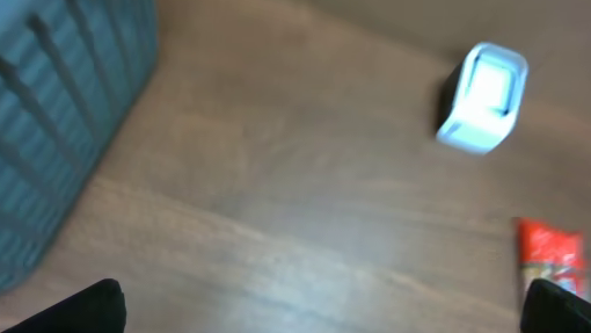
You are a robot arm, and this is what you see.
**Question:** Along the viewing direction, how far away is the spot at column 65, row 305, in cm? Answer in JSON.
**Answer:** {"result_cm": 8.0}

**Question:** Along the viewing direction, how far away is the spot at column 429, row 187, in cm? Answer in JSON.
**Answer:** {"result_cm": 51.7}

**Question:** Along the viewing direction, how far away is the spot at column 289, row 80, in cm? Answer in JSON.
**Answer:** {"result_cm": 54.6}

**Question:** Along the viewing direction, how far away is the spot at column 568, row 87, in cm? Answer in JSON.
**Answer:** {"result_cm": 58.7}

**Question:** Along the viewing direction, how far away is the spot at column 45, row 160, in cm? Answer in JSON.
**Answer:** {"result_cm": 32.1}

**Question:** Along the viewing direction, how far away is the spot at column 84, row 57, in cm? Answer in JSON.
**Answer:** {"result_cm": 32.0}

